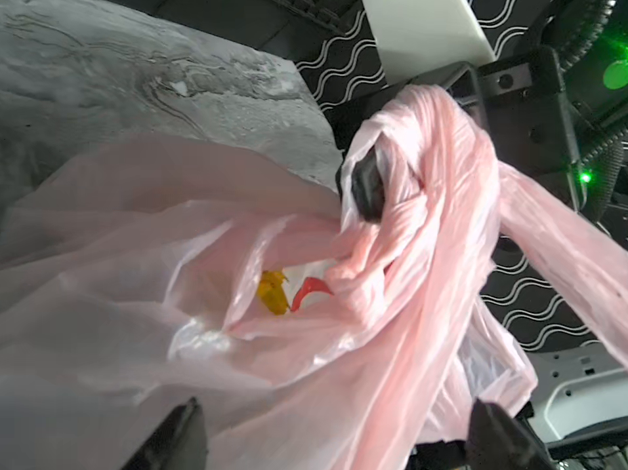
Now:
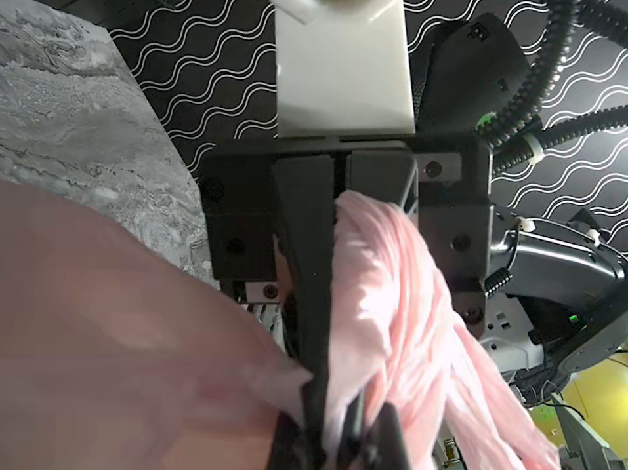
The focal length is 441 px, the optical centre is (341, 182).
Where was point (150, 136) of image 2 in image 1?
[327, 147]
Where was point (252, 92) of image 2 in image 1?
hidden
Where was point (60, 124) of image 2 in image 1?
[259, 137]
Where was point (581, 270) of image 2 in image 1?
out of view
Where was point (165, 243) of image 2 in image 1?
hidden
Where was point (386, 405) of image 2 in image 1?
moved
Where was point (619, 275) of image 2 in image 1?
out of view
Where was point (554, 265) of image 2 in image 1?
out of view
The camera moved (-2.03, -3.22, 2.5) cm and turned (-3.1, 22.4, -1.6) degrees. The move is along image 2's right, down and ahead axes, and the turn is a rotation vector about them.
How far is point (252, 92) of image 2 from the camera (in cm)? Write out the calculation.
Match in image 1: hidden, so can't triangulate
Depth by eye: about 68.5 cm
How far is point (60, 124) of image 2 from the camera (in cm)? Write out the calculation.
Match in image 1: (259, 137)
Lens distortion: small
Without the rotation = (259, 137) rotated by (3.1, -22.4, 1.6) degrees = (56, 97)
Parallax in y = 97 - 124 = -27 px
Pixels from centre = 97 - 182 = -85 px
Depth = (focal length * move down - pixels from centre * move ahead) / parallax = (441 * (-3.22) - (-85) * 2.5) / (-27) = (-1420.02 - (-212.5)) / (-27) = -1207.52 / (-27) = 44.7 cm
